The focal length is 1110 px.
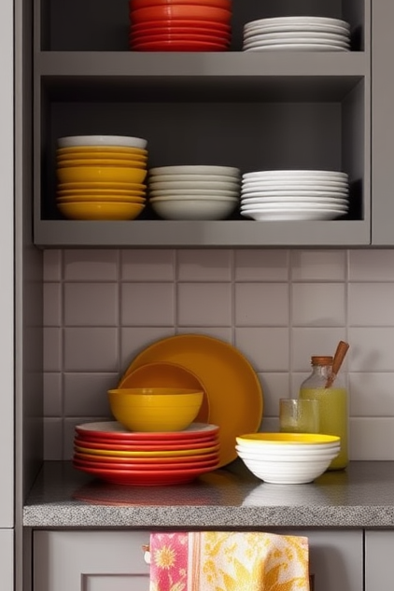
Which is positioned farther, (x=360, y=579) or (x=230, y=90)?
(x=230, y=90)

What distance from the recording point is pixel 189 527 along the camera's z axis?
6.41 feet

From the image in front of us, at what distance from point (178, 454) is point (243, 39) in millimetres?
961

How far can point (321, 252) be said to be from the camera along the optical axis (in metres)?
2.64

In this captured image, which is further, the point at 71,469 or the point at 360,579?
the point at 71,469

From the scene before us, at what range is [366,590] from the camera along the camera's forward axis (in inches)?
77.8

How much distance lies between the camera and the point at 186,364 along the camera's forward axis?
259cm

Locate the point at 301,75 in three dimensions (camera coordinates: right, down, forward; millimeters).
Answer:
(210, -445, 2299)

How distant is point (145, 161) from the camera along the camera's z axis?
7.81 feet

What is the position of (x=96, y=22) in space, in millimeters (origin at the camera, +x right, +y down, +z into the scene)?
(-234, -629, 2614)

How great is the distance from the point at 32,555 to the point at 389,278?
1138 millimetres

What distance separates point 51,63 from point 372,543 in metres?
1.14

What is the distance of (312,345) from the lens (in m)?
2.63

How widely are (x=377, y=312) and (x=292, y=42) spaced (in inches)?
26.7

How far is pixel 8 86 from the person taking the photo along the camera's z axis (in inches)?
76.8

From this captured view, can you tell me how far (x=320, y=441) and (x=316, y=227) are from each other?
0.44 metres

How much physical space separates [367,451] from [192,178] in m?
0.78

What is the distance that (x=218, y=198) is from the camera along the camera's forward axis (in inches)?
92.9

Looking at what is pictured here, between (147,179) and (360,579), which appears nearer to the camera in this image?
(360,579)

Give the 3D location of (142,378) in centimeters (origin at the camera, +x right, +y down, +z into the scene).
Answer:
(-13, 19, 256)

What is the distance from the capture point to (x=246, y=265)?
8.63ft
